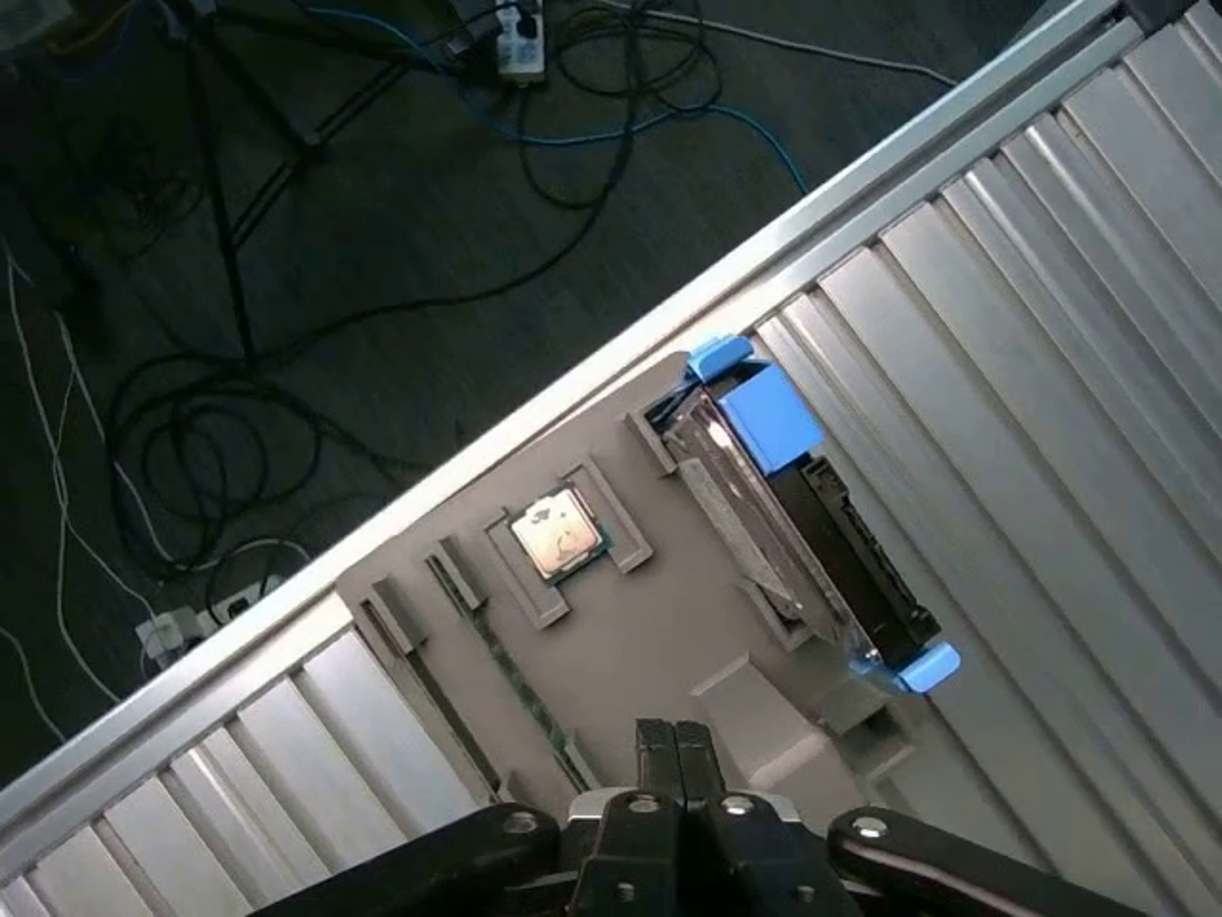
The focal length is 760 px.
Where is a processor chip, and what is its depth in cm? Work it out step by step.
Location: (558, 533)
Edges: (537, 501), (579, 564)
Size in pixels = √((579 − 537)² + (564 − 501)²) = 76 px
Physical size ≈ 3.5 cm
Distance from the camera = focal length × physical size ÷ size in pixels = 760 × 3.5 ÷ 76 = 35.0 cm
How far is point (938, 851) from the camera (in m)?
0.106
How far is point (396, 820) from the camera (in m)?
0.365
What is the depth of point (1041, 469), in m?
0.376
